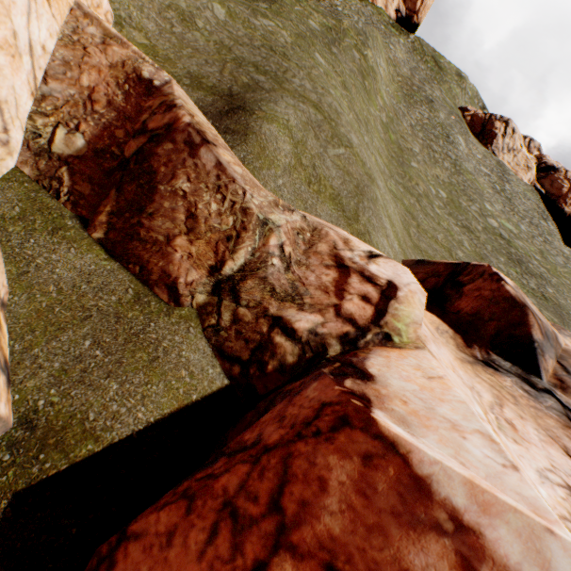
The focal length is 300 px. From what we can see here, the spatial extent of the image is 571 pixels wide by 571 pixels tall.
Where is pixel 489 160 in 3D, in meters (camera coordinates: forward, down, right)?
(42.22, -17.62, 28.84)

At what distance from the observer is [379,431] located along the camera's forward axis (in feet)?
10.7

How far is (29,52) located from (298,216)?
23.9ft

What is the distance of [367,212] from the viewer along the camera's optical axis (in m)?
11.8

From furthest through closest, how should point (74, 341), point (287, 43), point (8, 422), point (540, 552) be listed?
point (287, 43), point (74, 341), point (8, 422), point (540, 552)

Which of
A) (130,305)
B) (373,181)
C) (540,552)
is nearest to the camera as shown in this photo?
(540,552)

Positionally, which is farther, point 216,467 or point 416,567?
point 216,467

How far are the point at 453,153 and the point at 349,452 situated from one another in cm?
3939

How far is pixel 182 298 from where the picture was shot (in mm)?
6326

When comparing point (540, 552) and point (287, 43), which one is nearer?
point (540, 552)

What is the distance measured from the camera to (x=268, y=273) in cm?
663

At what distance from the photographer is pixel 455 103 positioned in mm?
54422

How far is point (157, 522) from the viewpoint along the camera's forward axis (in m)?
3.47

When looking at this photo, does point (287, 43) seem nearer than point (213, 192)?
No

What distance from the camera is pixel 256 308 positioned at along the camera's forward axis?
625 cm

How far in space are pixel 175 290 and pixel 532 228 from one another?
126 feet

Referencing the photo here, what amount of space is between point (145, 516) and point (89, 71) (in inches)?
409

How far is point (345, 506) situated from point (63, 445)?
3960mm

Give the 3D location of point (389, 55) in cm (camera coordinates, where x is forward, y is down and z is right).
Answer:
(4479, -3417, 1548)

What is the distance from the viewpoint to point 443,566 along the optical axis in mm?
2450

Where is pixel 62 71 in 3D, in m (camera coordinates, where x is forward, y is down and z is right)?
(8.01, -5.57, -5.79)

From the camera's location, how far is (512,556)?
2431mm

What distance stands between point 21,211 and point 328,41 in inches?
1032
